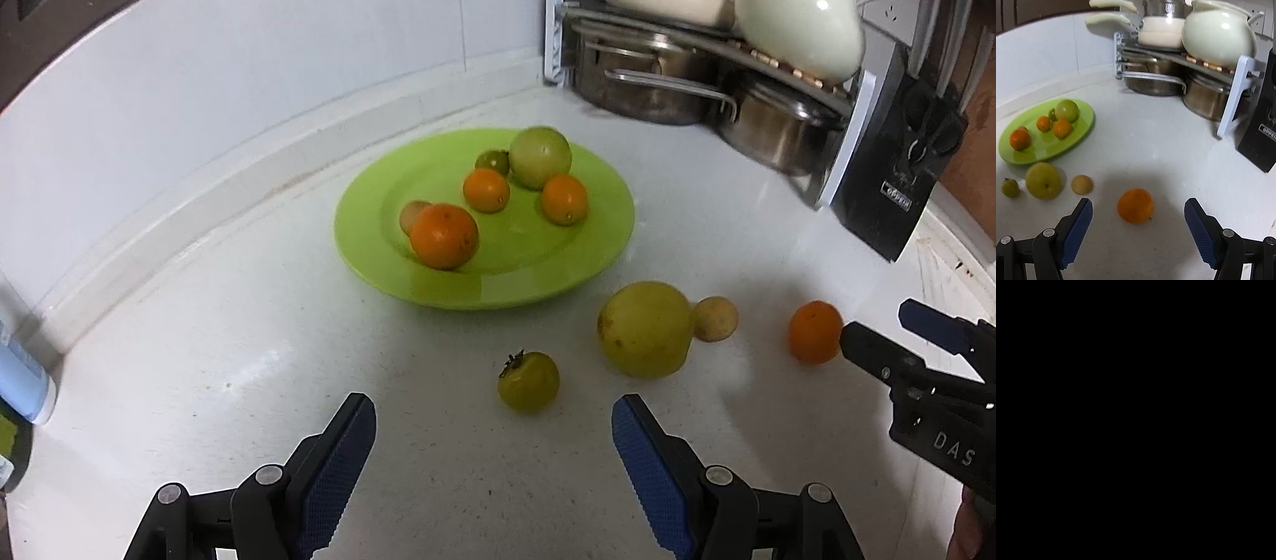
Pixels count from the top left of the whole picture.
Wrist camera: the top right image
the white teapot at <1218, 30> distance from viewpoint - 0.184 m
